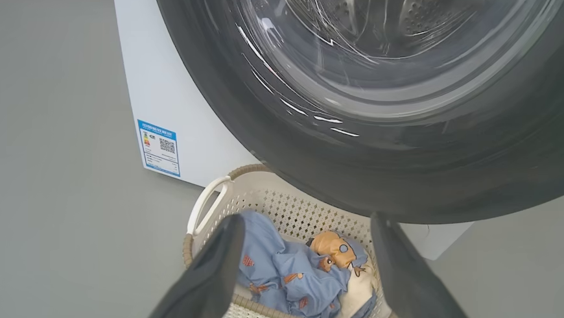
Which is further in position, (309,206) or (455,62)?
(309,206)

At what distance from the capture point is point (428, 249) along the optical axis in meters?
0.54

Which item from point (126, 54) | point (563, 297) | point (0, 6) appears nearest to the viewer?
point (126, 54)

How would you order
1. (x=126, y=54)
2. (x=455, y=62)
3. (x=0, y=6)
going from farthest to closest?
(x=0, y=6), (x=126, y=54), (x=455, y=62)

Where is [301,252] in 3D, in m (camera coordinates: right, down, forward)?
(0.030, 0.134, 0.453)

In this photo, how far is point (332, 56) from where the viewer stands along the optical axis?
403 mm

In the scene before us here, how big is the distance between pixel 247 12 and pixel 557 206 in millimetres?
929

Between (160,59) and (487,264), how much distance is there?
68.3cm

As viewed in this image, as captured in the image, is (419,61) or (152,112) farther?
(152,112)

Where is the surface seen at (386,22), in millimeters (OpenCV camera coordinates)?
(128, -166, 378)

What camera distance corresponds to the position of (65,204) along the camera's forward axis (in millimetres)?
539

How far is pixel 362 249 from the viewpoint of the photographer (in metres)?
0.47

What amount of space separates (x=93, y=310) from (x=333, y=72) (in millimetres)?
437

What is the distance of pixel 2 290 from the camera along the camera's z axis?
0.43 m

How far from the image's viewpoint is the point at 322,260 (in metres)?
0.46

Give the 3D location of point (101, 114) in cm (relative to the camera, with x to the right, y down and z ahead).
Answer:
(-37.0, -9.1, 70.1)

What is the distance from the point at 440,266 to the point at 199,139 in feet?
1.60

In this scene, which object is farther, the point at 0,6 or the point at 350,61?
the point at 0,6

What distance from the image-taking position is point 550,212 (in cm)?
75.0

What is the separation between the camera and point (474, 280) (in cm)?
56.4

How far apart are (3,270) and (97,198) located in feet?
0.50

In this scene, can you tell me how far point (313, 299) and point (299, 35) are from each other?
1.105 feet

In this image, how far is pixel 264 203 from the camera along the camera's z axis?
535mm
